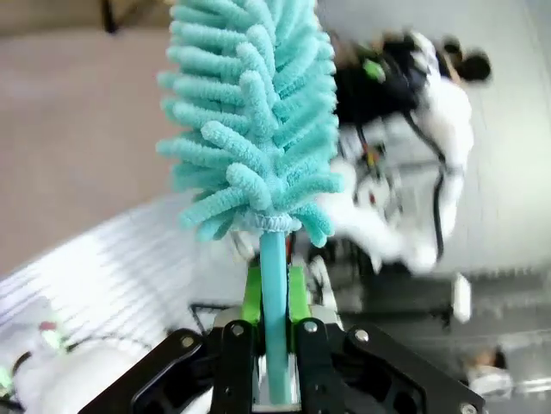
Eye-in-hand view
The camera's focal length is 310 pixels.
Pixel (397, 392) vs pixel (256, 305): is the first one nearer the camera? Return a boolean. True
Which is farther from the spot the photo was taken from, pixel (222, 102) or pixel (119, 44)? pixel (119, 44)
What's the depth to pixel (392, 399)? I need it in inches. 3.4
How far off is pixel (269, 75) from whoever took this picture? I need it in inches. 4.0
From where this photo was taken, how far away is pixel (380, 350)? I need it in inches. 3.6
